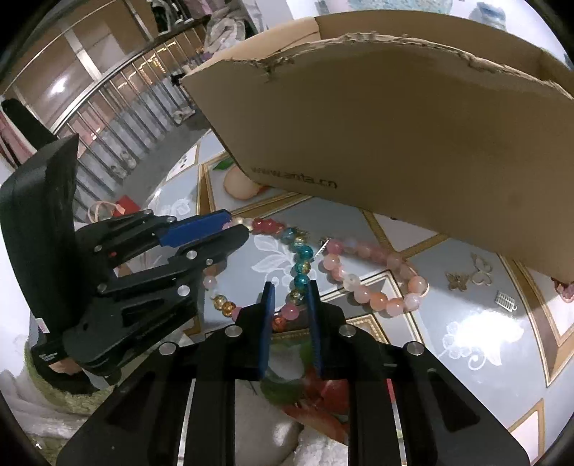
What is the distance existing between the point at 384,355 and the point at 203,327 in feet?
0.396

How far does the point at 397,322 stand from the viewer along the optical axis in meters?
0.101

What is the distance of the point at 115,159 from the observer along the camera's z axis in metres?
1.611

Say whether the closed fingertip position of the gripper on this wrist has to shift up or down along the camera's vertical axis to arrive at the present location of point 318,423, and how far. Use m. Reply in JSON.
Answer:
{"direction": "down", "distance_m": 0.063}

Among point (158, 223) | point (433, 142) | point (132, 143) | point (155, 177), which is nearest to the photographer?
point (433, 142)

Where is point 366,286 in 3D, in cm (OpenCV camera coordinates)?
(4.1, 2.9, 11.8)

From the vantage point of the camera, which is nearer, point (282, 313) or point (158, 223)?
point (282, 313)

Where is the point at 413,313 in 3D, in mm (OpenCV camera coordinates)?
(64, 41, 100)

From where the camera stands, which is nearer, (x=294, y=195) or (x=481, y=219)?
(x=481, y=219)

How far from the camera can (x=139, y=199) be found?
4.533 ft

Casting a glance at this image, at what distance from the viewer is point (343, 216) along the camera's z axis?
0.144 metres

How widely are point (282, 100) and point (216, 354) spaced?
100 millimetres

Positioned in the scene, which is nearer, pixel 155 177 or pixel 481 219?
pixel 481 219

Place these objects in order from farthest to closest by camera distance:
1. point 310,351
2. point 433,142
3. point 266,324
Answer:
point 310,351 → point 266,324 → point 433,142

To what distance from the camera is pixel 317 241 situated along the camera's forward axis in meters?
0.142

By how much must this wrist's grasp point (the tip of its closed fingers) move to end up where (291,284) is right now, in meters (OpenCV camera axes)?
(-0.002, -0.006, 0.004)

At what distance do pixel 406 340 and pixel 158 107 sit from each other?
8.773 ft

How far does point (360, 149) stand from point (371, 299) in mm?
77

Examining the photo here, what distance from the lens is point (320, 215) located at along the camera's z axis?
151mm

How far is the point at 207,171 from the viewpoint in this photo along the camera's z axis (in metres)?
0.234

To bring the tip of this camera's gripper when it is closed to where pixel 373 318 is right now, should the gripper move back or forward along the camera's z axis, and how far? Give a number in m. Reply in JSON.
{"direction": "back", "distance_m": 0.022}

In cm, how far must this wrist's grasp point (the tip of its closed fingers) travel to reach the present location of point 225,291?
5.2

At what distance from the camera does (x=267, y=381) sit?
0.106m

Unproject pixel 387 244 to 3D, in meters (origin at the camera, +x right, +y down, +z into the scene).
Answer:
(0.057, 0.005, 0.125)

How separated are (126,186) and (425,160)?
235.5 cm

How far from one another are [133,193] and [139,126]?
0.844 meters

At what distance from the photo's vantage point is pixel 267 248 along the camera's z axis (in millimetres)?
152
